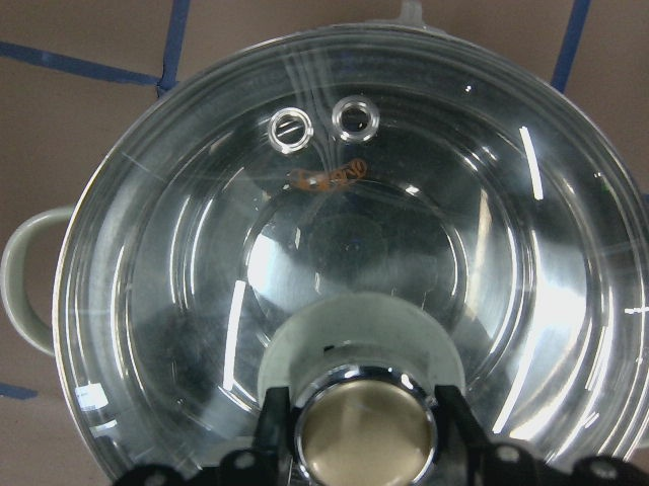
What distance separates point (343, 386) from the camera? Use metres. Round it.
The distance from the camera to point (343, 386) is 0.14 m.
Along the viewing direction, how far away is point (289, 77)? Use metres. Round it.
The range from the camera to point (289, 77) is 0.18 m.
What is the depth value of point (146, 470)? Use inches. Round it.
In this image, the depth of point (146, 470) is roughly 4 in.
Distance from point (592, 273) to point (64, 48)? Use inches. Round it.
As the crow flies, point (64, 48) to point (592, 273) is 13 in.
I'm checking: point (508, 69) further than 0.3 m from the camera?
no
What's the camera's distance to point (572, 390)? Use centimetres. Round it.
Along the camera's viewing axis, point (572, 390) is 21 cm out.
